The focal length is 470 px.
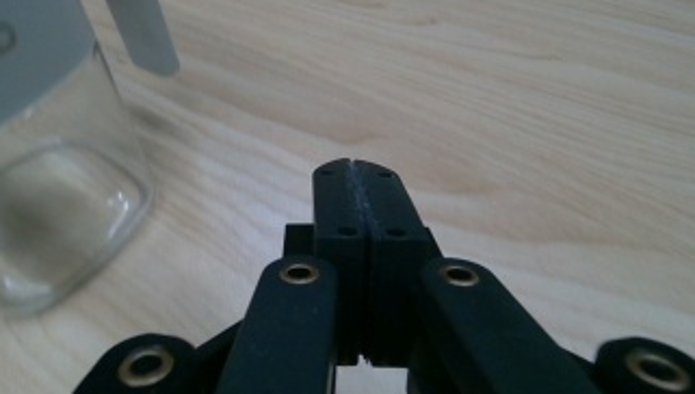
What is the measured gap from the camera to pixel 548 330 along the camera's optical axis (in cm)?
15.7

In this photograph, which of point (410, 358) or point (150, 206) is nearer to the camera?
point (410, 358)

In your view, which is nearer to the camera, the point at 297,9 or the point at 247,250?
the point at 247,250

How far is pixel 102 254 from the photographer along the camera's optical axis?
0.17 metres

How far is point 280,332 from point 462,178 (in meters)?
0.15

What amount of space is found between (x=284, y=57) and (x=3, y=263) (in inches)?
6.12

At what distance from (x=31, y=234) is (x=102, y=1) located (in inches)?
6.78

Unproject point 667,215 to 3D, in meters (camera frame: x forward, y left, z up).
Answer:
(0.188, -0.121, -0.007)

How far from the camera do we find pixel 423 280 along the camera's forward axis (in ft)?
0.24

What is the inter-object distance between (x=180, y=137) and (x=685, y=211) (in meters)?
0.21

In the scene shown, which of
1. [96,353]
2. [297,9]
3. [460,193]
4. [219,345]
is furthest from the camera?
[297,9]

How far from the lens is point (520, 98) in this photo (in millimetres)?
227

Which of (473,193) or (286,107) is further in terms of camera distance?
(286,107)

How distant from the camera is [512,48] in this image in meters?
0.25

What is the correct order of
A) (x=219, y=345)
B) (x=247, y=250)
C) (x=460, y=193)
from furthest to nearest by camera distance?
(x=460, y=193)
(x=247, y=250)
(x=219, y=345)

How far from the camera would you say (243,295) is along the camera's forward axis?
15.9 centimetres

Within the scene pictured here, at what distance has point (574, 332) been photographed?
157 millimetres

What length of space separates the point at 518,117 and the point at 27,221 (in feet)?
0.69

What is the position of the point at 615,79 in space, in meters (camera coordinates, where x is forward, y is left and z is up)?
(0.238, -0.131, 0.058)

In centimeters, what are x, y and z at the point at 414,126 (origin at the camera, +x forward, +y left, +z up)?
(21.3, -3.0, 3.2)

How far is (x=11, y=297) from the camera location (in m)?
0.15

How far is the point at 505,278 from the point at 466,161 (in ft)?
0.18

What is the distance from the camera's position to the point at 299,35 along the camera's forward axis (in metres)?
0.25
